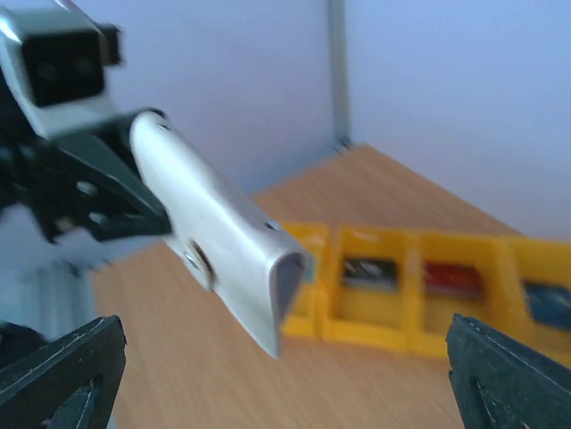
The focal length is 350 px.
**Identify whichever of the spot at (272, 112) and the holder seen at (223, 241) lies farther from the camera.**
The spot at (272, 112).

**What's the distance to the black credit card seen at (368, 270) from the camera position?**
572 mm.

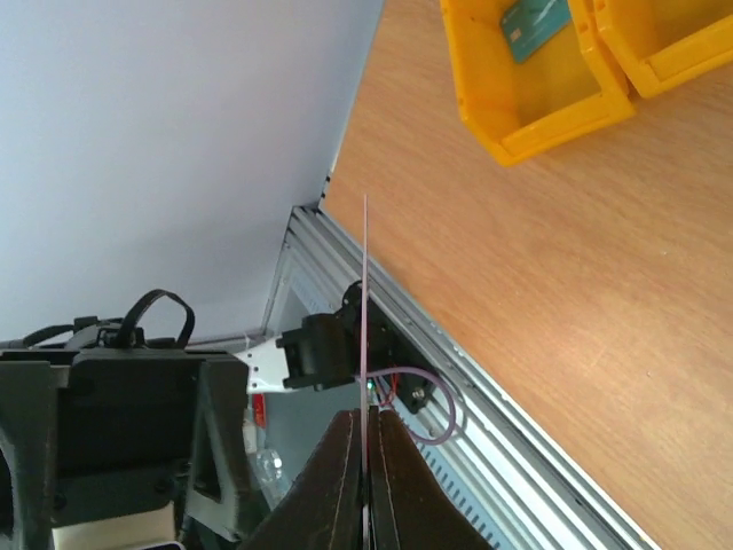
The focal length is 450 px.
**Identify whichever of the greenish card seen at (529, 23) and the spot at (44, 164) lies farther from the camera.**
The spot at (44, 164).

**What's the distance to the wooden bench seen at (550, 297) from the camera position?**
425 mm.

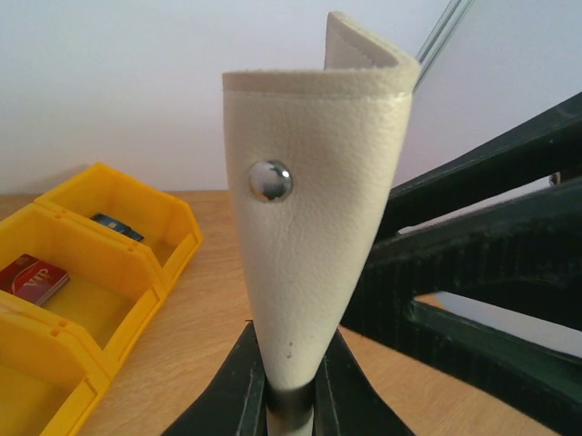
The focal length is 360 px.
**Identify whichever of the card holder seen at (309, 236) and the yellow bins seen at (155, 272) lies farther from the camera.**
The yellow bins.

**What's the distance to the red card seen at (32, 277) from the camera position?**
390 mm.

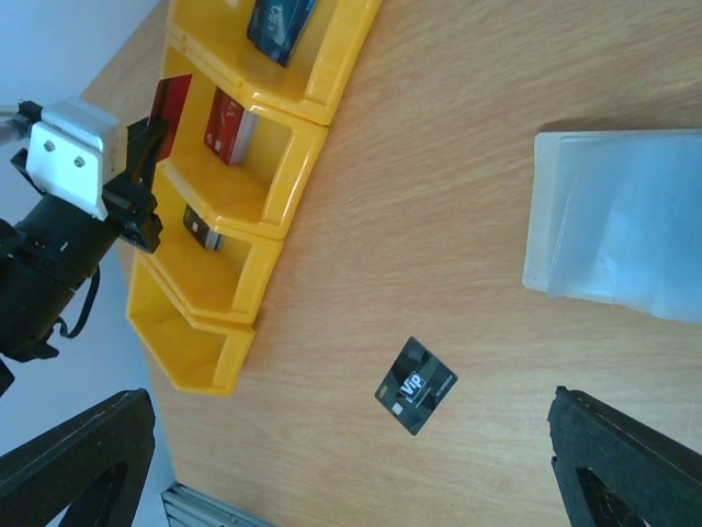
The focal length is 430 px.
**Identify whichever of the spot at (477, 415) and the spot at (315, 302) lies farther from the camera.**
The spot at (315, 302).

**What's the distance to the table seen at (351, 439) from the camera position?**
455 mm.

